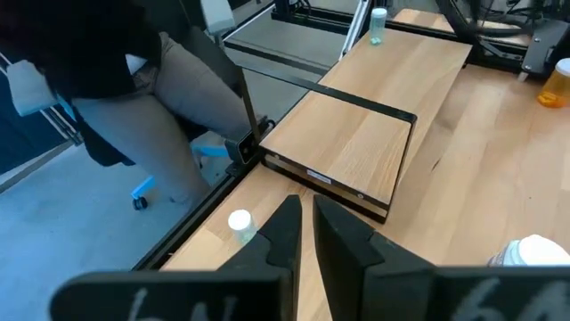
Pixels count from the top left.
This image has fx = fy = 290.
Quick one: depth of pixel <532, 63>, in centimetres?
51.2 cm
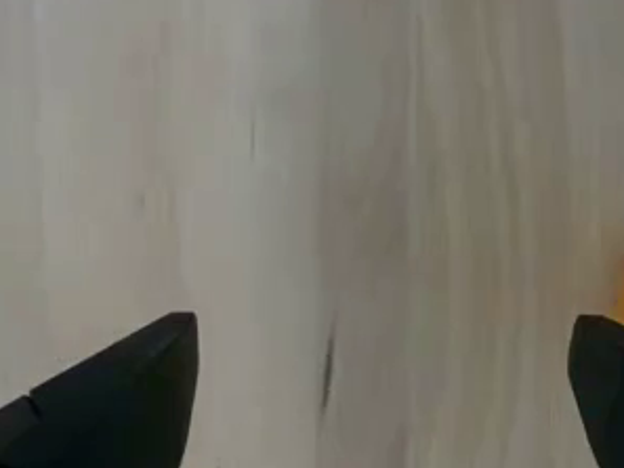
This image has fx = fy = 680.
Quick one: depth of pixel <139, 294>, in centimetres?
22.9 cm
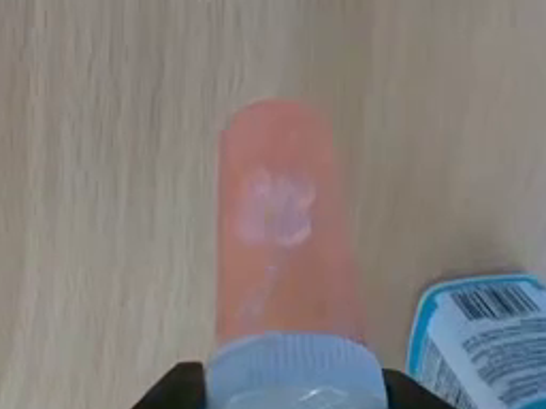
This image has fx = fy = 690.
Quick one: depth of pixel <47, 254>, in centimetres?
17.1 cm
